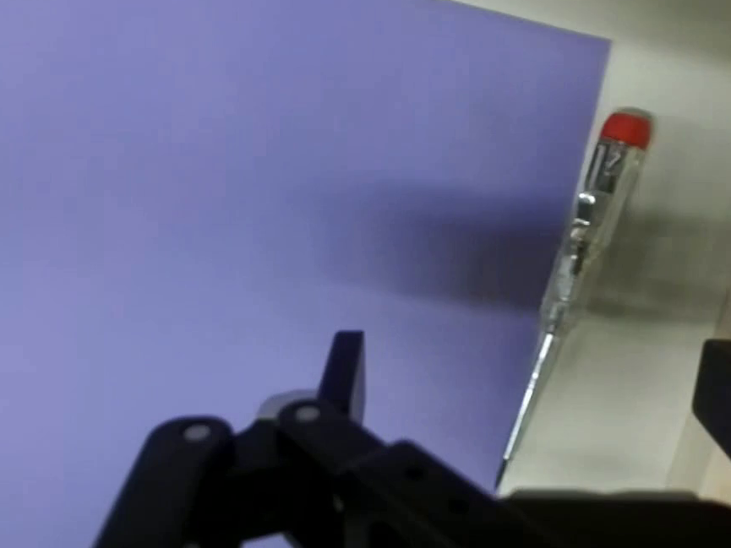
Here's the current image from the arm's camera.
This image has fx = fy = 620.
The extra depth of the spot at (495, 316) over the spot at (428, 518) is 139 mm.
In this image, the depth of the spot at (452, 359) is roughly 224 mm.
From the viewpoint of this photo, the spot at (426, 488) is 87 mm away.
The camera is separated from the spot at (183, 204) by 223 mm.
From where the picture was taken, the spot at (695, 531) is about 85 mm away.
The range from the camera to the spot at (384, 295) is 222 mm.
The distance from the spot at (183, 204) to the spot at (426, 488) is 163 mm.
